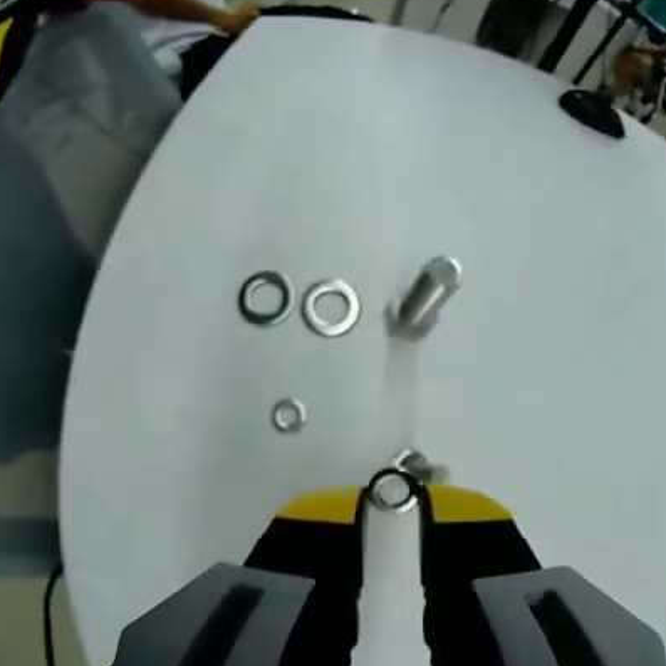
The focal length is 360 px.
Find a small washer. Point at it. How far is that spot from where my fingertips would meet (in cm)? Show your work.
Where the fingertips would meet: at (392, 494), depth ≈ 12.5 cm
Small washer: at (333, 286), depth ≈ 22.0 cm
Ahead = object depth - fingertip depth = 22.0 - 12.5 = 9.5 cm
Right of the fingertips ≈ -3.5 cm
Down from the fingertips ≈ -9.0 cm
Total distance = √(ahead² + right² + down²) = √(9.5² + (-3.5)² + (-9.0)²) = 13.5 cm
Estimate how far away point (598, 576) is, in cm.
18.9
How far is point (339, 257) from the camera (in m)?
0.228
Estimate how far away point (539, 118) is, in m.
0.328
